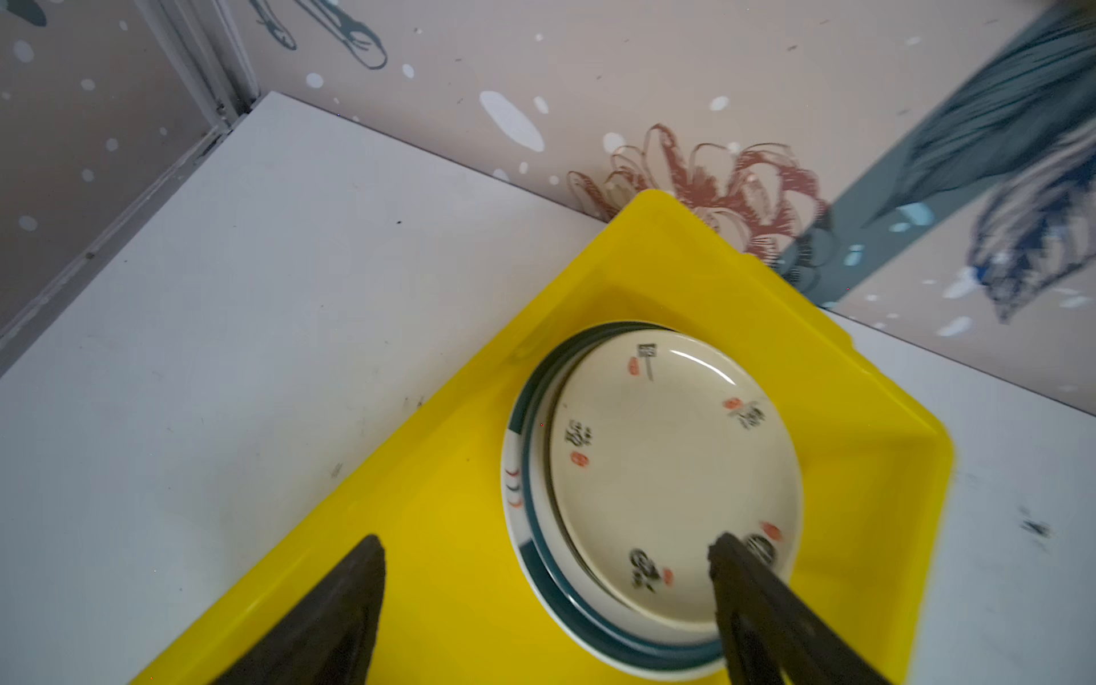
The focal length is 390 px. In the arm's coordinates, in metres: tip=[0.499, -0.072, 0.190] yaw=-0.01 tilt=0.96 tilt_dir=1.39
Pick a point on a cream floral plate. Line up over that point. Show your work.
Cream floral plate: at (671, 452)
Spot straight below the gripper: (482, 547)
Offset right in the picture ≈ 0.108 m
Offset up in the picture ≈ 0.049 m
Picture right, in the arm's axes = (cos(yaw), sin(yaw)) = (cos(-0.01), sin(-0.01)) = (1.000, -0.010)
Picture up, in the arm's axes = (-sin(yaw), cos(yaw)) = (0.010, 1.000)
Move = offset right × picture right + offset up × picture up = 0.108 × (1.000, -0.010) + 0.049 × (0.010, 1.000) = (0.108, 0.048) m
Goal = tip + move = (0.499, -0.072) + (0.108, 0.048) = (0.607, -0.024) m
Distance to move = √(0.108² + 0.048²) = 0.118 m
Lined up already (within 0.02 m)? 0.118 ≥ 0.02, so no
